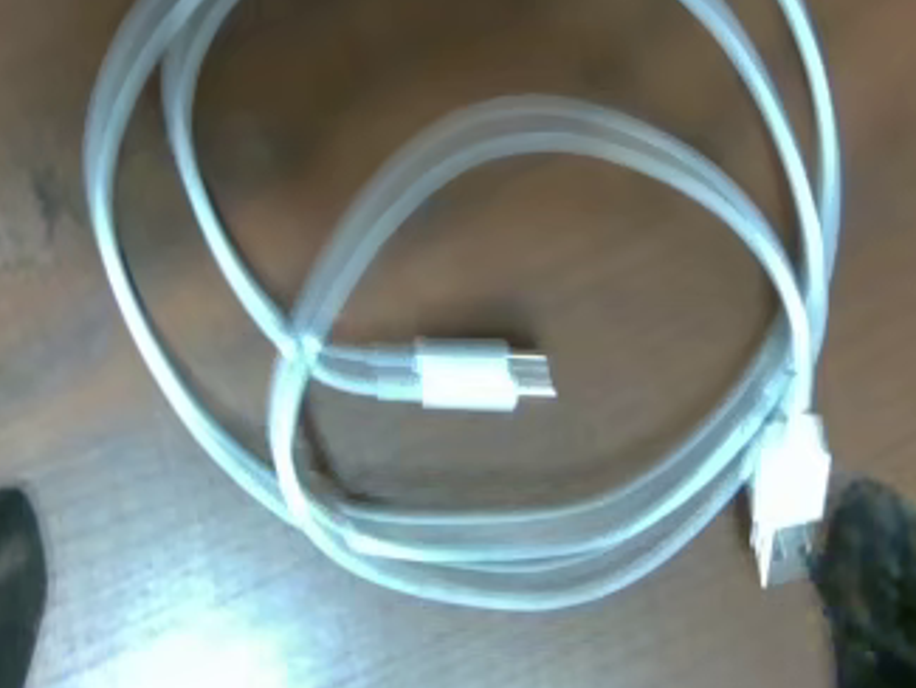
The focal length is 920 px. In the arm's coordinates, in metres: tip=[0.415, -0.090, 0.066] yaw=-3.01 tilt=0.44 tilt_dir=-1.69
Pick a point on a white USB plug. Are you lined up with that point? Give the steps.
White USB plug: pixel (790, 486)
Going straight down, the gripper lands at: (370, 441)
Error right in the image ≈ 0.081 m
Error up in the image ≈ -0.010 m
Image right, in the arm's axes = (cos(yaw), sin(yaw)) = (cos(-3.01), sin(-3.01)) = (-0.991, -0.131)
Image up, in the arm's axes = (-sin(yaw), cos(yaw)) = (0.131, -0.991)
Move = error right × image right + error up × image up = 0.081 × (-0.991, -0.131) + (-0.010) × (0.131, -0.991) = (-0.082, -0.001) m
Goal = tip + move = (0.415, -0.090) + (-0.082, -0.001) = (0.333, -0.091) m
Distance to move = √((-0.082)² + (-0.001)²) = 0.082 m
Lined up (within 0.02 m)? 0.082 ≥ 0.02, so no
